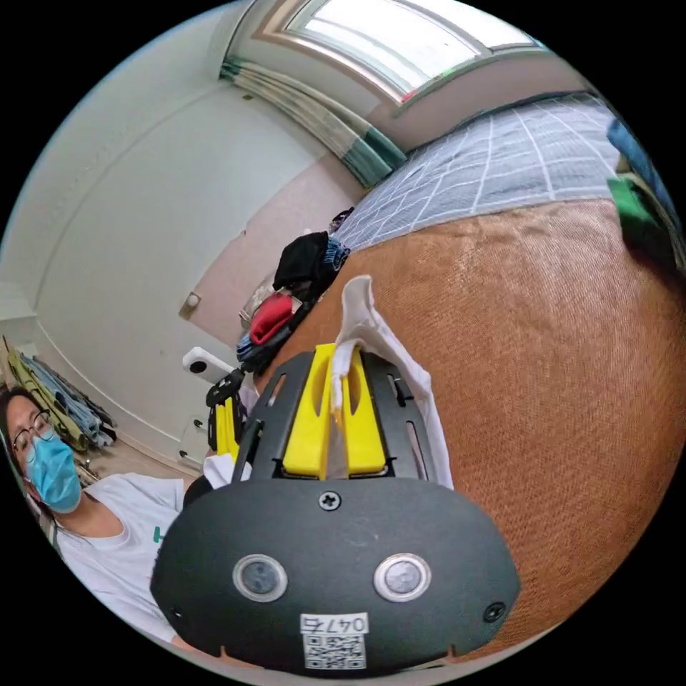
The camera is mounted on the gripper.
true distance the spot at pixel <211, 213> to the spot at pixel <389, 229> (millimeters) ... 1390
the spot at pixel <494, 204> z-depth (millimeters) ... 308
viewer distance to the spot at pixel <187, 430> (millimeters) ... 1252
